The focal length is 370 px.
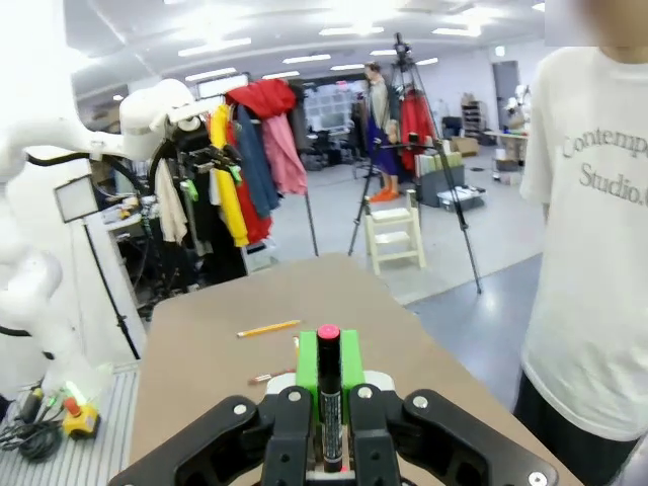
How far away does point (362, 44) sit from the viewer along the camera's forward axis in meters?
5.490

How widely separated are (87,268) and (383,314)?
1.611 m

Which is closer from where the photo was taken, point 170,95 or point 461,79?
point 170,95

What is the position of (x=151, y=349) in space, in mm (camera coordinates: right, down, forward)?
(-415, 230, 798)

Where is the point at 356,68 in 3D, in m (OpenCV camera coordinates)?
(0.538, -3.067, 5.550)

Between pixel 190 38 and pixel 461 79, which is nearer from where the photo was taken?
pixel 190 38

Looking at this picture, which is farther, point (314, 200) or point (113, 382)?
point (314, 200)

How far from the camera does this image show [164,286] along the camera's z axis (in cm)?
305.2

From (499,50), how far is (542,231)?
4207 millimetres

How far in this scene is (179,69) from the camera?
5.313 m

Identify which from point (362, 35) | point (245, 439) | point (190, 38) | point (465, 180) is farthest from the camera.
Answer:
point (362, 35)

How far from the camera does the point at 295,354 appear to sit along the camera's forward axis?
71.4cm

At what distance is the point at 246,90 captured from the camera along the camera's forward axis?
1.910m

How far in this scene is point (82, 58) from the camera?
324.2 centimetres

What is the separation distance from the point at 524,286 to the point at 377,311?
81.25 inches

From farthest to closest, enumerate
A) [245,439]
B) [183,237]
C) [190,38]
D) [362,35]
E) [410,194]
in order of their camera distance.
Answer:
[362,35] → [190,38] → [410,194] → [183,237] → [245,439]

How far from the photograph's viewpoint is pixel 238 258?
220.1 cm

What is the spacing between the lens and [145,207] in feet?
10.187

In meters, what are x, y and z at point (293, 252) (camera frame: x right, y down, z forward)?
(-0.305, -0.012, 3.585)

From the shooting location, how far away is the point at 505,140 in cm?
528.2

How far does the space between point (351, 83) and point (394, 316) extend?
565.9cm

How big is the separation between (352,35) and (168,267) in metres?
4.673

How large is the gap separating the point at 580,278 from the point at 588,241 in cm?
5.9
